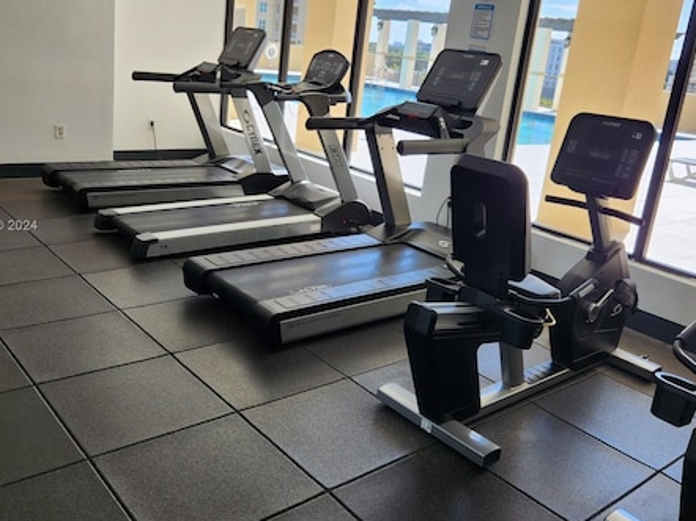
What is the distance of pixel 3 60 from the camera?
5.83 m

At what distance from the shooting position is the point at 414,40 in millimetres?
6378

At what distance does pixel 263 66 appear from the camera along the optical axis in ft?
24.6

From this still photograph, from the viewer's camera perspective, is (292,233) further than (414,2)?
No

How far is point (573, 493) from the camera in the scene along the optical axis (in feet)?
8.34

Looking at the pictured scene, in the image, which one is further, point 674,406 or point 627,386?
point 627,386

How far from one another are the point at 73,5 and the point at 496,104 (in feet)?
13.5

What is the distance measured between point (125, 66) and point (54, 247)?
3215mm

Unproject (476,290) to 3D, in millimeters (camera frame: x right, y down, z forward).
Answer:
(531, 121, 2712)

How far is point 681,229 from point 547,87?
5.09ft

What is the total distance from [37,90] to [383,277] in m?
4.13

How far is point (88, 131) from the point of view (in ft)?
21.2

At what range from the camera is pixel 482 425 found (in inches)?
116

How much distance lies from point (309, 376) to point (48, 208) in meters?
3.35

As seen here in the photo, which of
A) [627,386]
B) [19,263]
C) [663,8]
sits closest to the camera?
[627,386]

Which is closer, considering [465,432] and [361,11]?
[465,432]

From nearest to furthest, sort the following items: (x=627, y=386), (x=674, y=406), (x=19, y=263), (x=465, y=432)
(x=674, y=406), (x=465, y=432), (x=627, y=386), (x=19, y=263)

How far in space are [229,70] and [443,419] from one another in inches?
165

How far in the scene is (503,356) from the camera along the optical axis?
3090 mm

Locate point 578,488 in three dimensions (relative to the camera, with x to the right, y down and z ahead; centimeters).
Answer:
(89, 88, 257)

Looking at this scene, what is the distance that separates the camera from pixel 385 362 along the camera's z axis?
3420 millimetres

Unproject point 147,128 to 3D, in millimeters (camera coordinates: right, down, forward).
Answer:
(-2292, -1513, 7341)

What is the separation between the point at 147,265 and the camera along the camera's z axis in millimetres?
4402
